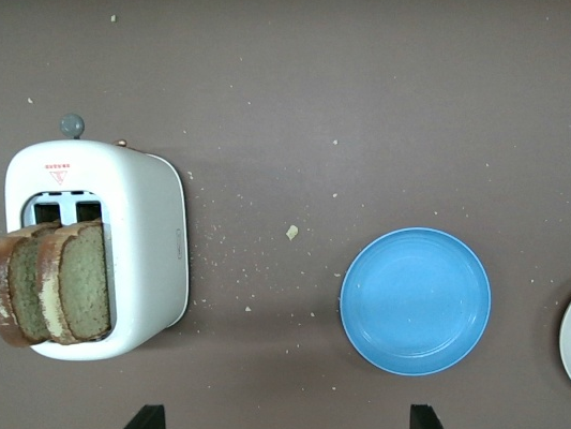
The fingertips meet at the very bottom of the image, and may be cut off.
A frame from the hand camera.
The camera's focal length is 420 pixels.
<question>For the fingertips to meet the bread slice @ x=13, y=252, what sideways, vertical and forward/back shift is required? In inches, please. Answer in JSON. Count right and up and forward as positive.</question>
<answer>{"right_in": -9.6, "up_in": 2.0, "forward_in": 7.3}</answer>
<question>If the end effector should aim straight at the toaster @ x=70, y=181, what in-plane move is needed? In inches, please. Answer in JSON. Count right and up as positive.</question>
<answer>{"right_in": -8.9, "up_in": 4.5}</answer>
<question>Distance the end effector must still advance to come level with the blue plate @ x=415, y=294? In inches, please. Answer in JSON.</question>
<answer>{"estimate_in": 15.7}</answer>
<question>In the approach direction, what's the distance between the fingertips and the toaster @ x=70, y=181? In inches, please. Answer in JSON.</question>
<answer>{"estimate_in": 9.7}</answer>
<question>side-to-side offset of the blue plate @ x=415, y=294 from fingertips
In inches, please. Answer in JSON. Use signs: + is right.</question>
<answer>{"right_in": 5.7}</answer>
